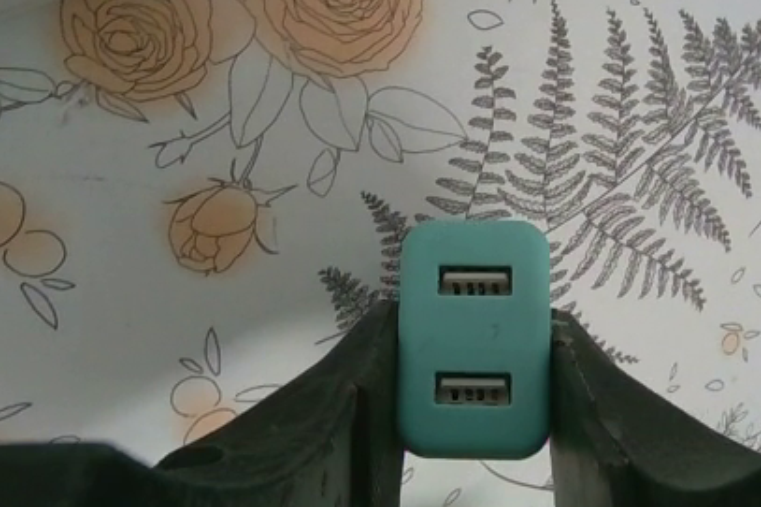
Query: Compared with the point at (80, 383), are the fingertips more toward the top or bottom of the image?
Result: top
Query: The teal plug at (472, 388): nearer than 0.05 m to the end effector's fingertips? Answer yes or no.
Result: yes
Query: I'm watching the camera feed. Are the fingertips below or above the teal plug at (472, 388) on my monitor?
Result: above
